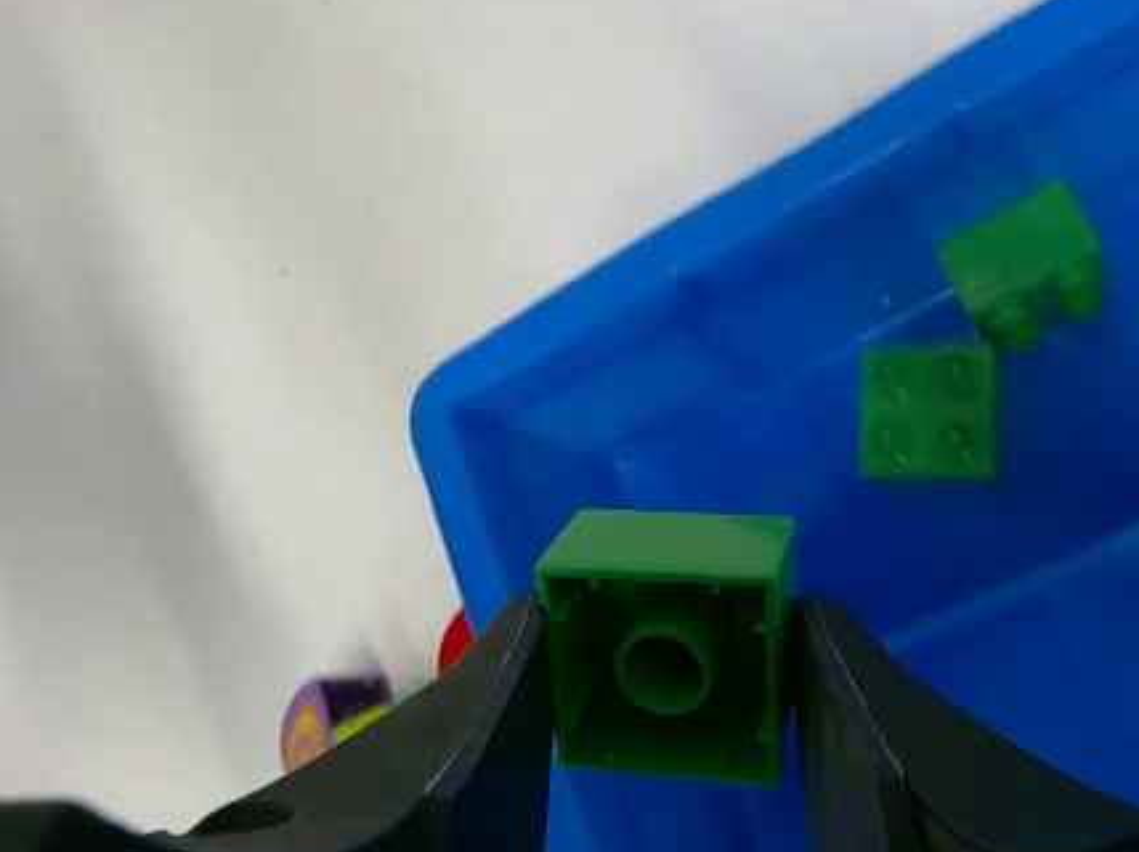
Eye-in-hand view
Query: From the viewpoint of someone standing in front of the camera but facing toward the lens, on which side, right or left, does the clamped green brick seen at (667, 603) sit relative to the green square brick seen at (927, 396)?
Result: right
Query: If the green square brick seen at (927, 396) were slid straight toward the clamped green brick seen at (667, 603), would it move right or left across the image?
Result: left
